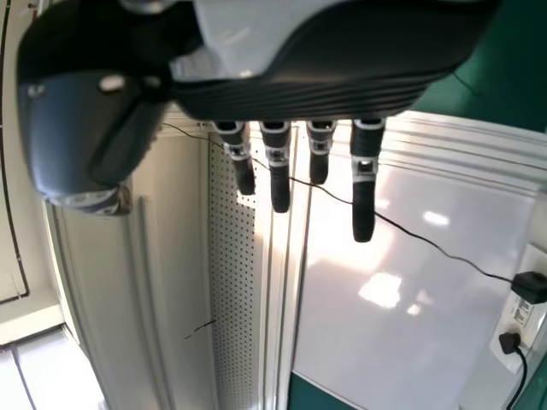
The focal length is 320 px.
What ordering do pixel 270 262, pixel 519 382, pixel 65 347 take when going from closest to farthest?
pixel 519 382 → pixel 270 262 → pixel 65 347

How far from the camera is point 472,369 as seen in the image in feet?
1.909

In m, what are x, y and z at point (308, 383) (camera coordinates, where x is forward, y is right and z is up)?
(0.909, 0.053, -0.555)

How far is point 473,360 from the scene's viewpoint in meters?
0.579

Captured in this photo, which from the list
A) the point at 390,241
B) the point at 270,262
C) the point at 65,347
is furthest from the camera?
the point at 65,347

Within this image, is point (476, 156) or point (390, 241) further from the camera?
point (390, 241)

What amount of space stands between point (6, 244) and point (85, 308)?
2.195 metres

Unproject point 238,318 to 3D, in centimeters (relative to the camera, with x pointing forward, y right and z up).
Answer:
(102.7, -17.7, -37.8)

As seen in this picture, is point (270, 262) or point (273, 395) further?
point (273, 395)

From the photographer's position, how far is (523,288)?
40.6 cm

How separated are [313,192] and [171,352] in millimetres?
734

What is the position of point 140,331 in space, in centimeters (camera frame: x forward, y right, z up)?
(86.5, -45.4, -38.1)

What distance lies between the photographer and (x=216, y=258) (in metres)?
1.035

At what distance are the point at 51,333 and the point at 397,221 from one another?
11.211 ft

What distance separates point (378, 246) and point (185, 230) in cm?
57.7

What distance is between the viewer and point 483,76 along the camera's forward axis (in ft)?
1.615

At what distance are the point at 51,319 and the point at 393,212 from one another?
3.360 metres

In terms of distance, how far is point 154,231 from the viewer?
2.802 feet

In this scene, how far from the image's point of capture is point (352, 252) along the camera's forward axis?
28.99 inches

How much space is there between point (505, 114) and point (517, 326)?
0.375 metres

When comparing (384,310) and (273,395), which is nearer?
(384,310)

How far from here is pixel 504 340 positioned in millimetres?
469

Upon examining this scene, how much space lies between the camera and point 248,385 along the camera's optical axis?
1.090 m
